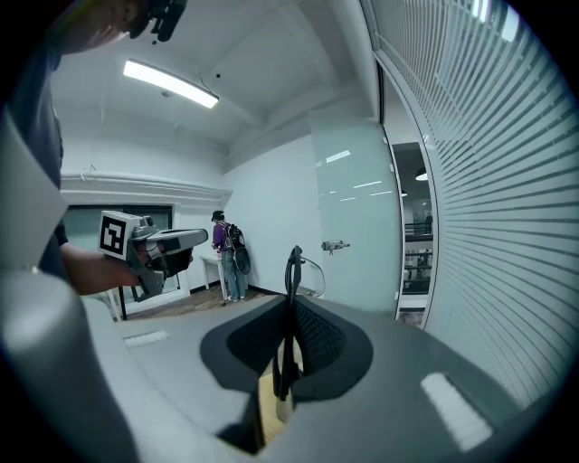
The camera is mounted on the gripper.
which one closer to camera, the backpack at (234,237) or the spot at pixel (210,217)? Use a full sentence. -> Of the backpack at (234,237) and the spot at pixel (210,217), nearest the camera position is the backpack at (234,237).
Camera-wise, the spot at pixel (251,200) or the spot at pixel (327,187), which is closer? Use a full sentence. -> Depth-wise, of the spot at pixel (251,200) and the spot at pixel (327,187), the nearer is the spot at pixel (327,187).
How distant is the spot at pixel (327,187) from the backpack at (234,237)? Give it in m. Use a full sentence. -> Measured point to point, the backpack at (234,237) and the spot at pixel (327,187) are 1.75 m apart.
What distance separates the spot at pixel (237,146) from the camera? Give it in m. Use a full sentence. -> The spot at pixel (237,146) sits 2.62 m from the camera.
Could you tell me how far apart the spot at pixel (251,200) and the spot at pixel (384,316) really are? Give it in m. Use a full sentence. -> distance from the spot at pixel (251,200) to the spot at pixel (384,316) is roughly 2.58 m
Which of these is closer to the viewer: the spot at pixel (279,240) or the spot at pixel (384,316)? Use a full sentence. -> Out of the spot at pixel (279,240) and the spot at pixel (384,316), closest to the camera is the spot at pixel (384,316).
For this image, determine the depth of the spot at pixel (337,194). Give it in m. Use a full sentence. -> The distance between the camera and the spot at pixel (337,194) comes out to 1.13 m.
